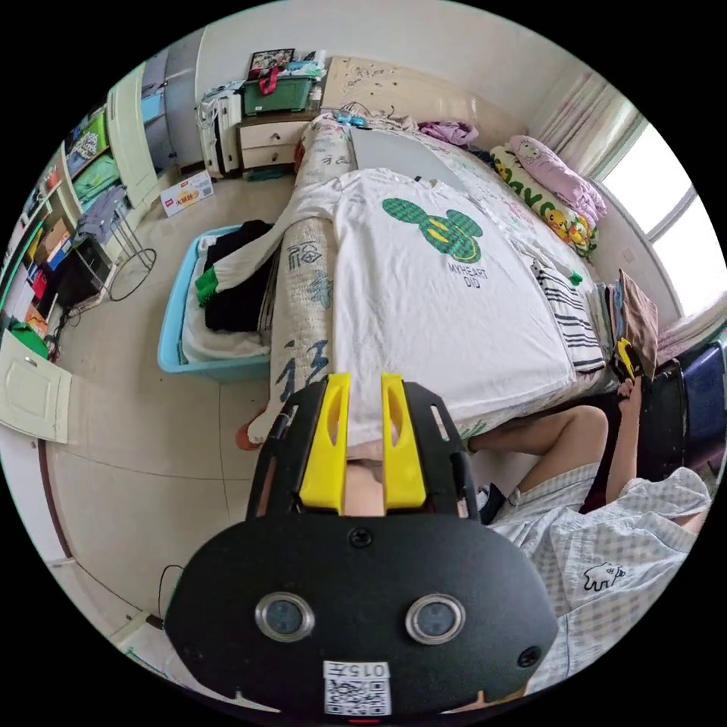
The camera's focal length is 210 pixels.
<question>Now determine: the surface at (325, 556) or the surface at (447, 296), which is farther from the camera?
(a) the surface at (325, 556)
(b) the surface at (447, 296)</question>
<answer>(b)</answer>
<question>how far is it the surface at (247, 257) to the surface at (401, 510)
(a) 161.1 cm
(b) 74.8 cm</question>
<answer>(b)</answer>
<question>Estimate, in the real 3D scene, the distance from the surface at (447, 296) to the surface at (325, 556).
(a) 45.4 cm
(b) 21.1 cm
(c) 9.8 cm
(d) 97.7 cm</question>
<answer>(a)</answer>
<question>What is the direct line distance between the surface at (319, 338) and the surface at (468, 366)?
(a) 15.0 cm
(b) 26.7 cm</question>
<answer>(b)</answer>
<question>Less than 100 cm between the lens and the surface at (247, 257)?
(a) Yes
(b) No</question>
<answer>(a)</answer>
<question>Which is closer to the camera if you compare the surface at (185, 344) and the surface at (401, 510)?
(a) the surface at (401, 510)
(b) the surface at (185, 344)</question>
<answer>(a)</answer>
